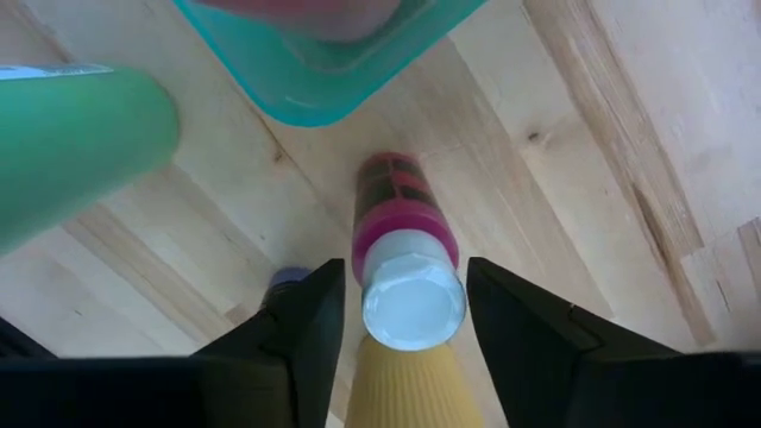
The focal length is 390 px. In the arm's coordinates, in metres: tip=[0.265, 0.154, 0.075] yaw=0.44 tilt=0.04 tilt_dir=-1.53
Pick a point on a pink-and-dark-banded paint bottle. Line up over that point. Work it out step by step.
Pink-and-dark-banded paint bottle: pixel (404, 232)
Where the gripper would land: (416, 276)
Error right in the image ≈ -0.004 m
Error up in the image ≈ 0.011 m
Image right, in the arm's axes = (cos(yaw), sin(yaw)) = (cos(0.44), sin(0.44)) = (0.905, 0.426)
Image up, in the arm's axes = (-sin(yaw), cos(yaw)) = (-0.426, 0.905)
Move = error right × image right + error up × image up = -0.004 × (0.905, 0.426) + 0.011 × (-0.426, 0.905) = (-0.008, 0.008) m
Target = tip + move = (0.265, 0.154) + (-0.008, 0.008) = (0.257, 0.162) m
Length of the move = √((-0.008)² + 0.008²) = 0.011 m
Lined up before the move (within 0.02 m)? 0.011 < 0.02, so yes
